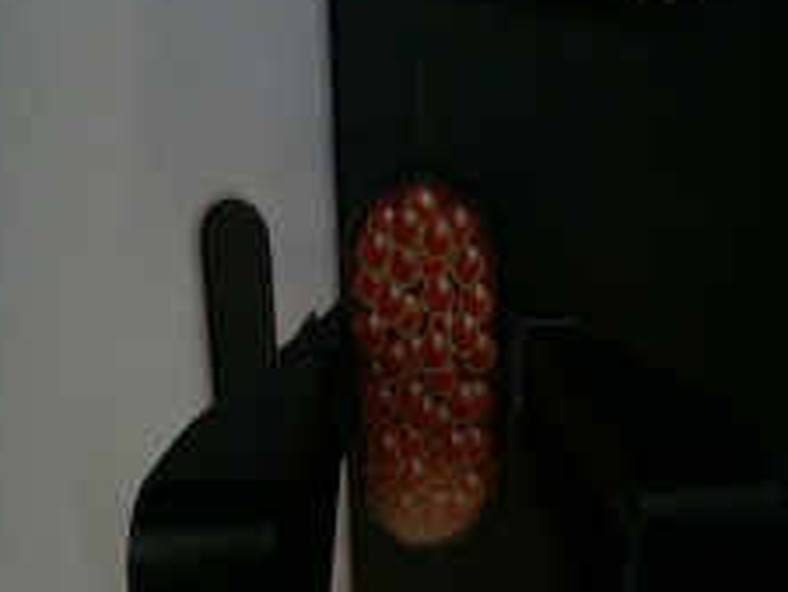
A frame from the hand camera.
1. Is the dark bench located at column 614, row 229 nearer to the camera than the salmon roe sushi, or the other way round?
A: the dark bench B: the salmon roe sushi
B
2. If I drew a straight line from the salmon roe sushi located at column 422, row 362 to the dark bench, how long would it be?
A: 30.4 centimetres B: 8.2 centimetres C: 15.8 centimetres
B
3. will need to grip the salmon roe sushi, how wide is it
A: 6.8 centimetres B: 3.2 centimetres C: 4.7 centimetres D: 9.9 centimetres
B
